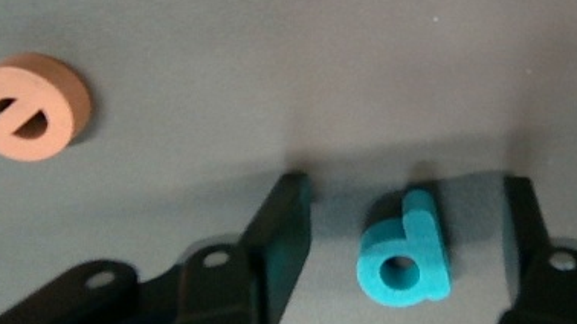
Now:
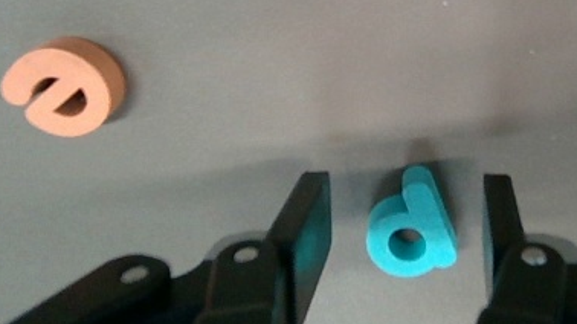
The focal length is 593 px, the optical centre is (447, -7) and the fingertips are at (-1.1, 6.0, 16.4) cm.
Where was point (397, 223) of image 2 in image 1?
[390, 250]
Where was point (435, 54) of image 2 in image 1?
[425, 73]
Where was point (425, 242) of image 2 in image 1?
[418, 270]
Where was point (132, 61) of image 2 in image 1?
[97, 80]
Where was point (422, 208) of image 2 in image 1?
[411, 237]
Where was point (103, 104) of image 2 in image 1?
[65, 126]
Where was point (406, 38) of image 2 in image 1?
[394, 57]
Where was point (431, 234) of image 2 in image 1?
[425, 262]
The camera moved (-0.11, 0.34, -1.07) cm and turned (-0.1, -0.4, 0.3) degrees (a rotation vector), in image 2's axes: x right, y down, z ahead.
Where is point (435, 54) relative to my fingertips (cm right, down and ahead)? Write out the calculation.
Match in image 1: (425, 73)
Lens distortion: small
Corrected for the turn = (425, 73) rotated by (0.1, 0.4, -0.3) degrees = (430, 72)
Shift in y = 72 - 54 = 18 px
Pixels from centre = 72 - (-7) = 79 px
Depth = (focal length · move down - pixels from centre · move ahead) / shift = (593 · 0.34 - 79 · (-1.07)) / 18 = (201.62 - (-84.53)) / 18 = 286.15 / 18 = 15.9 cm
Right of the camera = (x - centre x) · depth / focal length = (435 - 447) · 15.9 / 593 = -0.3 cm
Down from the camera = (y - centre y) · depth / focal length = (54 - (-7)) · 15.9 / 593 = 1.6 cm
Offset = (right, down, depth) - fingertips = (-0.3, 1.6, 15.9) - (-1.1, 6.0, 16.4) = (0.8, -4.4, -0.5) cm
If I closed now, would that point be between the fingertips? no
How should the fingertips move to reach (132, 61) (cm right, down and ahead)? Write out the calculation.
Match in image 1: (97, 80)
Lens distortion: small
Corrected for the turn = (97, 80) rotated by (0.1, 0.4, -0.3) degrees = (103, 80)
Shift in x = 103 - 132 = -29 px
Pixels from centre = 103 - 447 = -344 px
Depth = (focal length · move right - pixels from centre · move ahead) / shift = (593 · (-0.11) - (-344) · (-1.07)) / (-29) = (-65.23 - 368.08) / (-29) = -433.31 / (-29) = 14.9 cm
Right of the camera = (x - centre x) · depth / focal length = (132 - 447) · 14.9 / 593 = -7.9 cm
Down from the camera = (y - centre y) · depth / focal length = (61 - (-7)) · 14.9 / 593 = 1.7 cm
Offset = (right, down, depth) - fingertips = (-7.9, 1.7, 14.9) - (-1.1, 6.0, 16.4) = (-6.8, -4.3, -1.5) cm
If I closed now, would that point be between the fingertips? no
